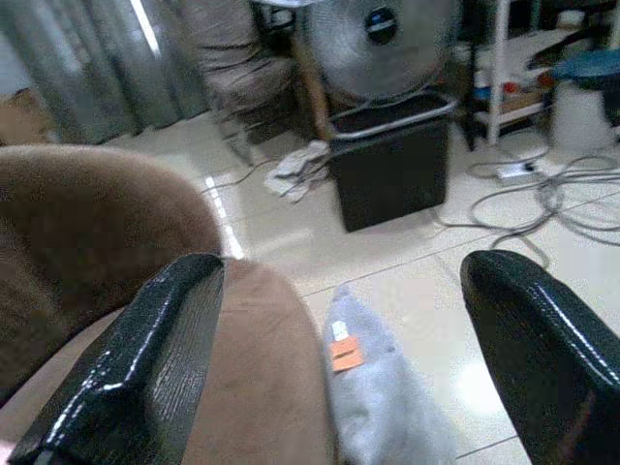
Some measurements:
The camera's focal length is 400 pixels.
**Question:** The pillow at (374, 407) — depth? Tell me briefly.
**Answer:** Close to 48.9 cm.

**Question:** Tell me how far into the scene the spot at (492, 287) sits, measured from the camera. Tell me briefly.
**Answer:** Roughly 8.6 cm from the viewpoint.

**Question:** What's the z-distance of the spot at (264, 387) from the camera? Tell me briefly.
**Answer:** Around 53.6 cm.

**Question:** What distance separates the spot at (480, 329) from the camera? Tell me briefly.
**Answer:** Its depth is about 9.4 cm.

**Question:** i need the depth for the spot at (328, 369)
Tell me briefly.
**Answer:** Roughly 55.5 cm from the viewpoint.

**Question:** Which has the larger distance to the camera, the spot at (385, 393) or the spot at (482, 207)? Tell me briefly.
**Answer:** Probably the spot at (482, 207).

